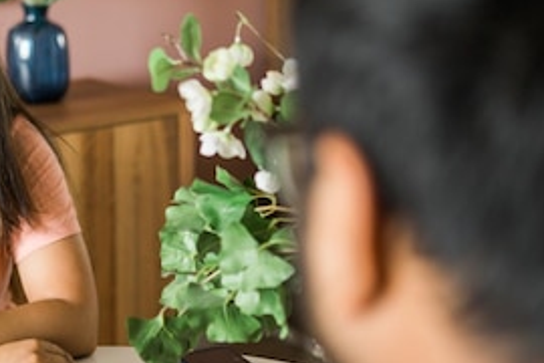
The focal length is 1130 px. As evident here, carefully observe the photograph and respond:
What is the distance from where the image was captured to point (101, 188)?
8.86 ft

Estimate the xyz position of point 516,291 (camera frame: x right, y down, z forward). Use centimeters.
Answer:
(10, 5, 48)

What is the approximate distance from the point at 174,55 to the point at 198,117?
2193mm

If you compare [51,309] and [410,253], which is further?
[51,309]

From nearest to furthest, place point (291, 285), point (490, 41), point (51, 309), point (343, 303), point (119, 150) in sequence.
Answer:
point (490, 41) < point (343, 303) < point (291, 285) < point (51, 309) < point (119, 150)

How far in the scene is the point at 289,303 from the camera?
3.54 feet

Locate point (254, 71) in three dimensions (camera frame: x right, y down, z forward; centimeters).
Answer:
(-6, -35, 365)

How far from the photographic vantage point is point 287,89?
1.11 metres

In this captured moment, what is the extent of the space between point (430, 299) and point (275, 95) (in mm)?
670

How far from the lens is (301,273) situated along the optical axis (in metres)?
0.57

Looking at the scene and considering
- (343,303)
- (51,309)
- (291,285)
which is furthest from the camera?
(51,309)

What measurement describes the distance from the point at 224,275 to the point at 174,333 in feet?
0.38

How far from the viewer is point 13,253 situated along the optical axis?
69.0 inches

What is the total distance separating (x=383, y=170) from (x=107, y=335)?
2.38 metres

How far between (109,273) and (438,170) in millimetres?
2366

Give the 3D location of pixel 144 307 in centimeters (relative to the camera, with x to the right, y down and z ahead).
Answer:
(-33, 33, 289)

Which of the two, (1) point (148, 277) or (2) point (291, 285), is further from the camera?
(1) point (148, 277)

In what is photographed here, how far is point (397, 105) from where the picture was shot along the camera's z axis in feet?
1.56

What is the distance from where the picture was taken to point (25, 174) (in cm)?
178

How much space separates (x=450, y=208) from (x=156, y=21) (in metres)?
2.83

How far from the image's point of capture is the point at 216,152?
116cm

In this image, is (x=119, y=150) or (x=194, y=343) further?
(x=119, y=150)

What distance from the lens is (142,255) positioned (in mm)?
2846
